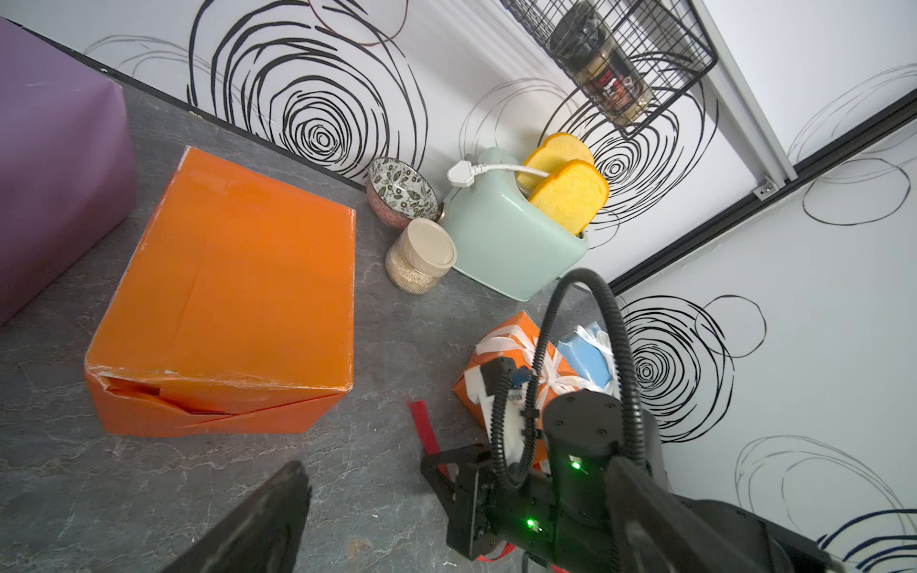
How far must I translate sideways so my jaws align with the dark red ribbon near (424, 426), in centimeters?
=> 3.6 centimeters left
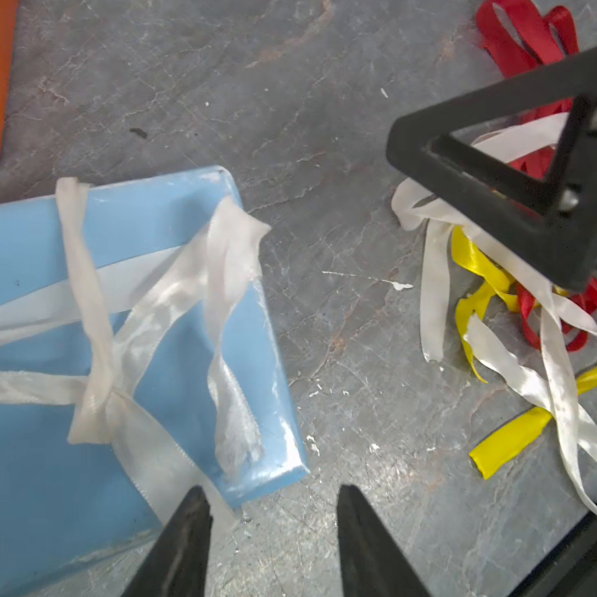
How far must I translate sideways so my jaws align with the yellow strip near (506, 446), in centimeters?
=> 15.9 centimeters right
